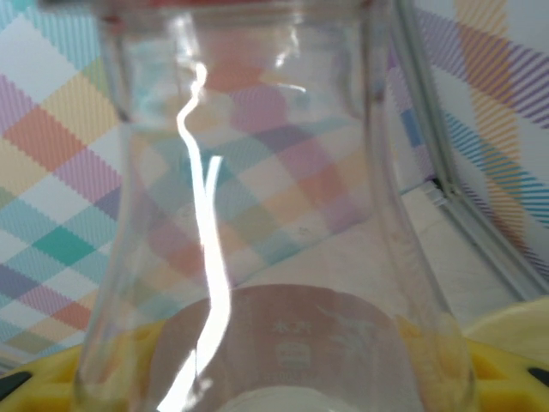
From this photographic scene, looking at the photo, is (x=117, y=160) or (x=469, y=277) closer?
(x=469, y=277)

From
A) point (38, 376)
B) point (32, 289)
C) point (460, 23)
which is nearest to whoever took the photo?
point (38, 376)

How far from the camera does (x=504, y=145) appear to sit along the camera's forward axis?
1.421ft

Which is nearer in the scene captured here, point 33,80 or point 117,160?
point 33,80

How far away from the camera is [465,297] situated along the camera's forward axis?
1.689ft

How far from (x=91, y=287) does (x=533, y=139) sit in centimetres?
85.2

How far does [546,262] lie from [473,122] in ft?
0.763

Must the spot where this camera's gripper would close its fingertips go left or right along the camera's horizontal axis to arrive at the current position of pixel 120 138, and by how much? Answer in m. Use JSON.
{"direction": "left", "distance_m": 0.248}

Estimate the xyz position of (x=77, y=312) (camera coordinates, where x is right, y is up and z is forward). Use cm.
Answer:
(-47.6, -26.1, 82.4)

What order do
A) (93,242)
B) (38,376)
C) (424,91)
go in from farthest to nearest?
1. (93,242)
2. (424,91)
3. (38,376)

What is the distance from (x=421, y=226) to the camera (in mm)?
631

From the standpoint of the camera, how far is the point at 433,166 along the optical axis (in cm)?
67.9

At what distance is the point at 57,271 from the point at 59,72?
1.462 ft

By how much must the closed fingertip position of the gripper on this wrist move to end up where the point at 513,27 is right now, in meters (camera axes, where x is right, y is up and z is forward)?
(0.219, 0.198, 0.211)

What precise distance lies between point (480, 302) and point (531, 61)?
13.60 inches

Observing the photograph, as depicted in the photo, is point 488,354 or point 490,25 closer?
point 488,354

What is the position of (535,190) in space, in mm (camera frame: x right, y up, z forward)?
(333, 20, 419)

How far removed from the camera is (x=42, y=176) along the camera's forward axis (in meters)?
0.580

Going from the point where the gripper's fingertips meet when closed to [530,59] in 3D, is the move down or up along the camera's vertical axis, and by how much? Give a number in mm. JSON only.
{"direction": "up", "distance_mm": 170}

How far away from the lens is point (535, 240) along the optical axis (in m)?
0.489

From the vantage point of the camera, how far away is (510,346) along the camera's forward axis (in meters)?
0.242

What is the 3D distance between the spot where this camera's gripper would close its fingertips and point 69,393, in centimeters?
5.1

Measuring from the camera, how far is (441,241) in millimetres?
592

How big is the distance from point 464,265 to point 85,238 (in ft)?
2.318

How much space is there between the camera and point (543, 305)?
0.211 m

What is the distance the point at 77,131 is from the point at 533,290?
0.742 metres

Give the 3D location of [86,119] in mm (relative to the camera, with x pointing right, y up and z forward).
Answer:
(-291, 138, 528)
